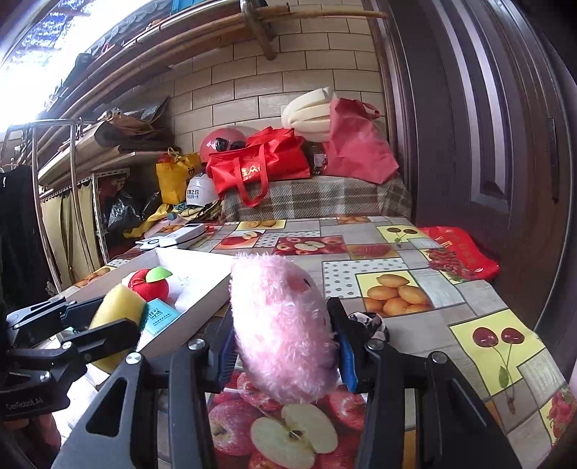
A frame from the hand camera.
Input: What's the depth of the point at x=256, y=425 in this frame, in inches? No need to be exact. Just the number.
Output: 5
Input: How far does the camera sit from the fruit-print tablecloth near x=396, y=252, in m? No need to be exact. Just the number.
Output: 0.42
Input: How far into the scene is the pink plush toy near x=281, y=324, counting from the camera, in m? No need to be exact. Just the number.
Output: 0.08
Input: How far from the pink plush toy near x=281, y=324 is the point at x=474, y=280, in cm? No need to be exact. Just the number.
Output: 38
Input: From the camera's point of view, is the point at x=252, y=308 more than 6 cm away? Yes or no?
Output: yes
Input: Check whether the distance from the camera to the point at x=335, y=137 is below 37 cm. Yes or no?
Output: no
